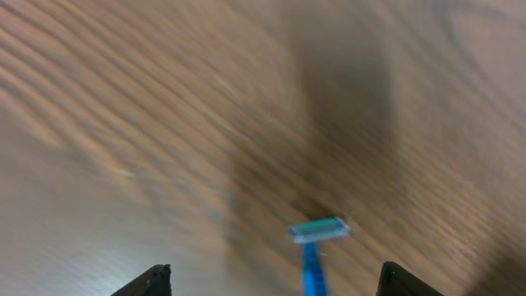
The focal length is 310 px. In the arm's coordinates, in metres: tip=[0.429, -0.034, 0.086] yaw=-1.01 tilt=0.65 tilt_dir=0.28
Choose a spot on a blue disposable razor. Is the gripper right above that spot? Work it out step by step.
Blue disposable razor: at (314, 231)
Spot straight below the gripper: (233, 251)
Offset right in the picture ≈ 0.049 m
Offset up in the picture ≈ 0.012 m
Picture right, in the arm's axes = (cos(yaw), sin(yaw)) = (cos(-1.01), sin(-1.01)) = (0.532, -0.847)
Picture up, in the arm's axes = (-sin(yaw), cos(yaw)) = (0.847, 0.532)
Move = offset right × picture right + offset up × picture up = 0.049 × (0.532, -0.847) + 0.012 × (0.847, 0.532) = (0.036, -0.035) m
New position = tip + move = (0.429, -0.034) + (0.036, -0.035) = (0.465, -0.069) m
Distance to move = √(0.036² + (-0.035)²) = 0.050 m
Lined up (within 0.02 m)? 0.050 ≥ 0.02, so no
